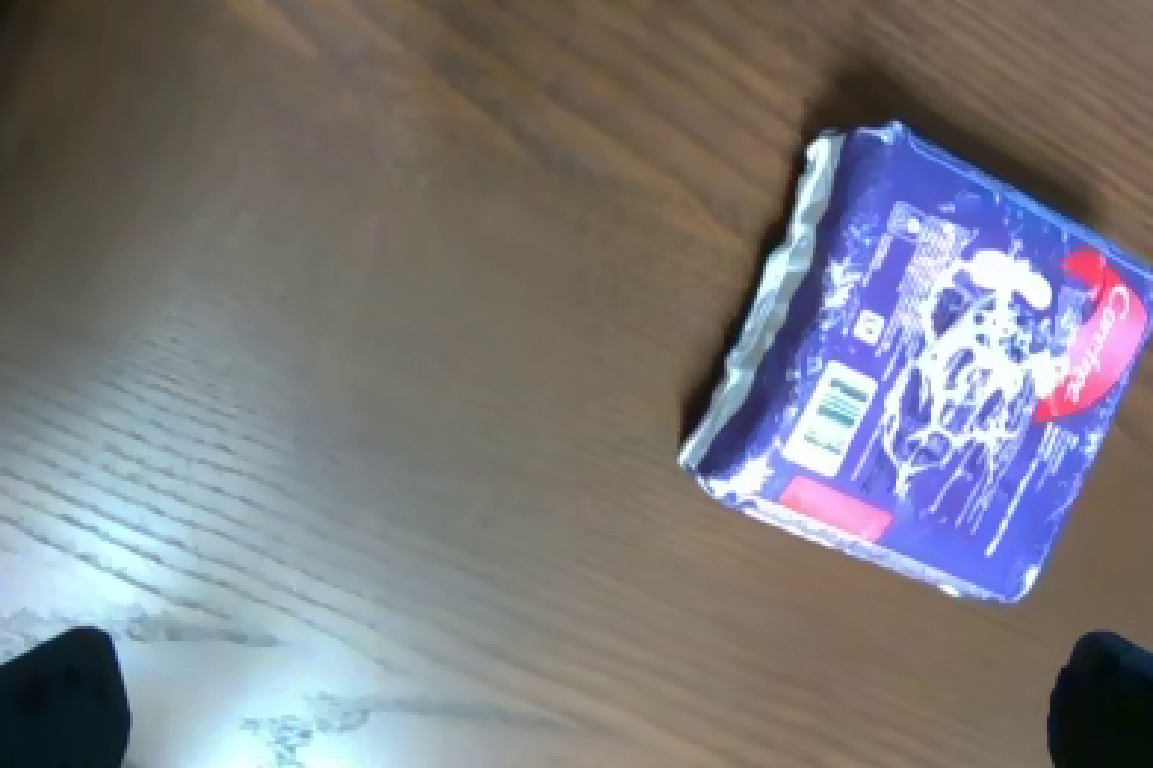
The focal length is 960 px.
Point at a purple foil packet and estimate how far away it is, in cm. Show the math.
Position in the image: (947, 329)
Edge pixels: (841, 547), (1004, 186)
Span in the image = √((1004 − 841)² + (547 − 186)²) = 396 px
Actual span ≈ 12.5 cm
Depth = focal length × actual span / span in the image = 960 × 12.5 / 396 = 30.3 cm
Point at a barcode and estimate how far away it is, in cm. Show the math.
Position in the image: (829, 423)
Edge pixels: (808, 466), (855, 371)
Span in the image = √((855 − 808)² + (466 − 371)²) = 106 px
Actual span ≈ 3.3 cm
Depth = focal length × actual span / span in the image = 960 × 3.3 / 106 = 29.9 cm
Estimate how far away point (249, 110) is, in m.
0.30
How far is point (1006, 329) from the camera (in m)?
0.30
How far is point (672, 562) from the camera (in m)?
0.35
